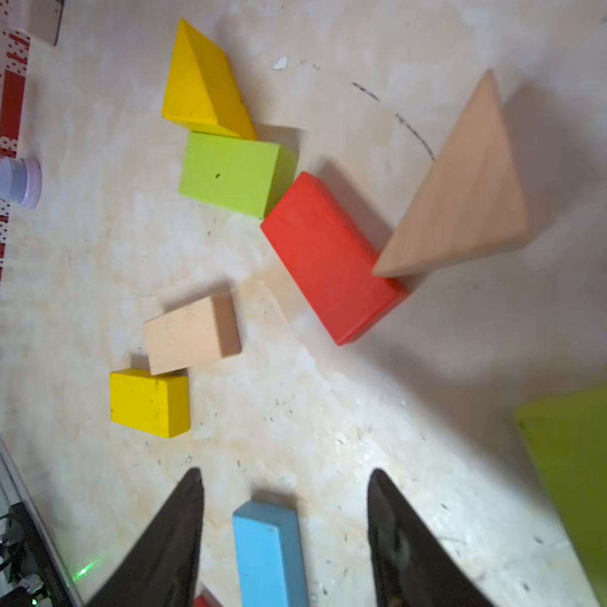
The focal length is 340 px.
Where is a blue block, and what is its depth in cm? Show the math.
Pixel: (268, 552)
Edge pixels: (236, 558), (302, 550)
Size in pixels = √((302 - 236)² + (558 - 550)²) = 66 px
True size ≈ 3.1 cm
Depth = focal length × true size / size in pixels = 340 × 3.1 / 66 = 16.0 cm
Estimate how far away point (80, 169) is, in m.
0.273
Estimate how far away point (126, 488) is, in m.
0.238
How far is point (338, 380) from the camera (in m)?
0.143
